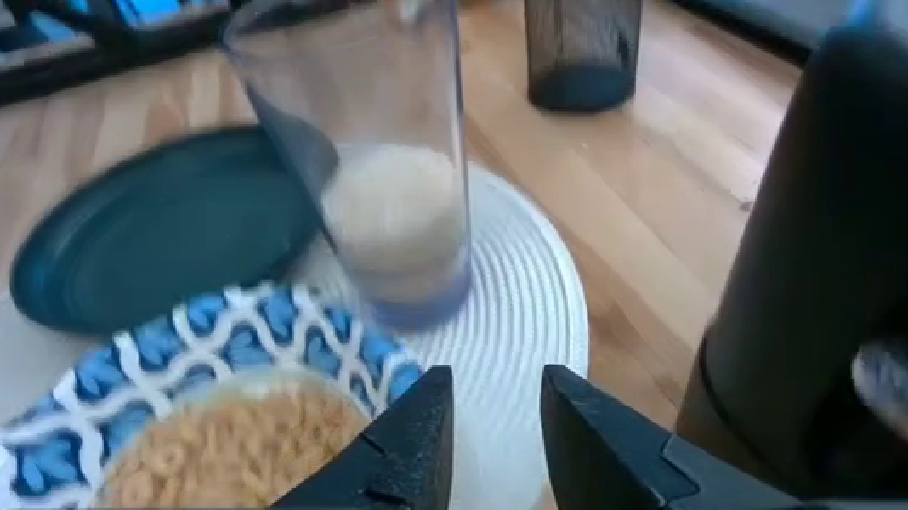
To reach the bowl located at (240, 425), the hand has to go left.
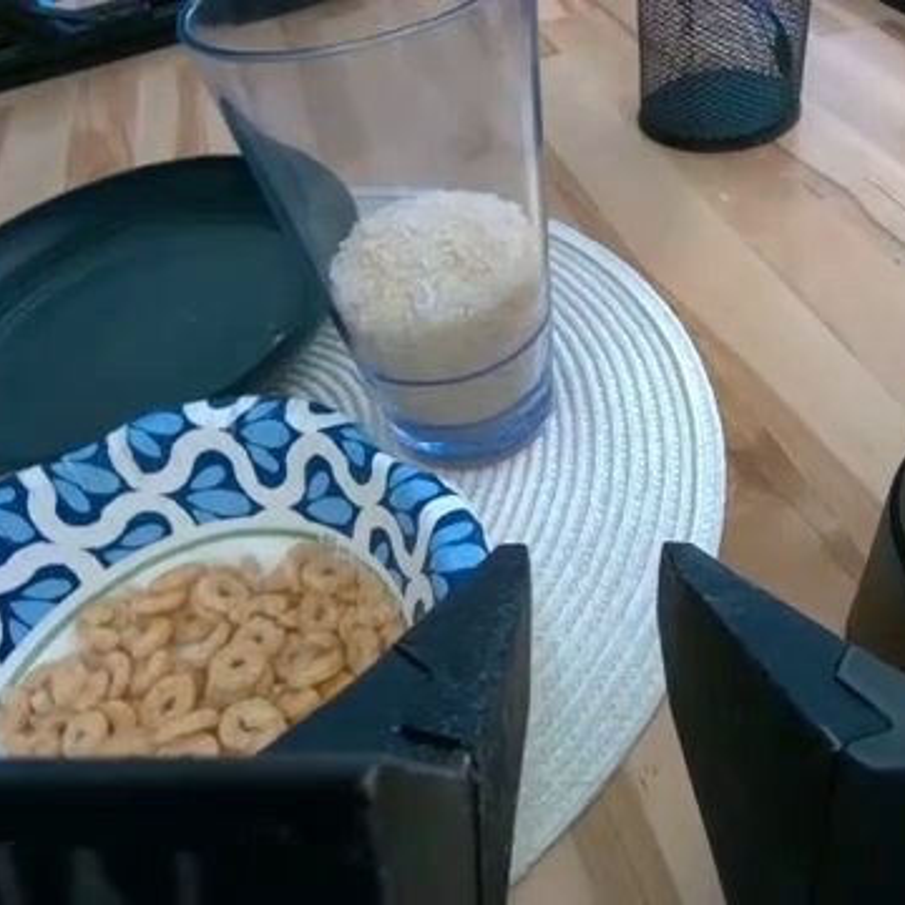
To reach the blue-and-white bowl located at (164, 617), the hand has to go left.
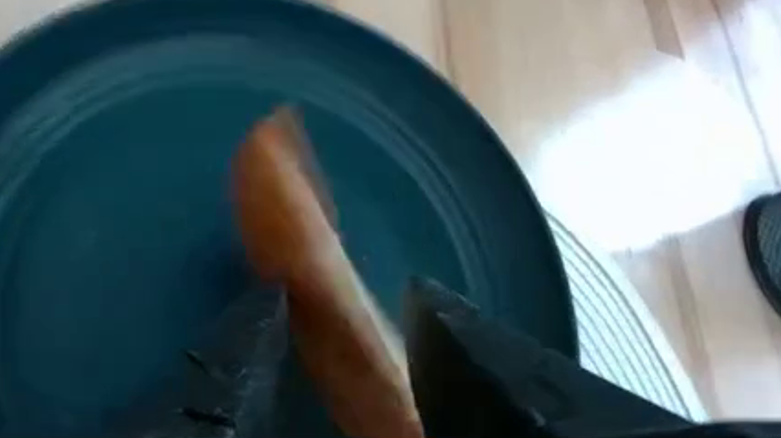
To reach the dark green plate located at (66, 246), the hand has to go left.
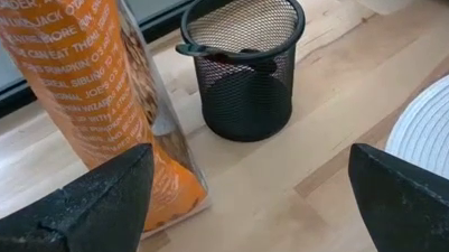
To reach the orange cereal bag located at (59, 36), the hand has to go left.
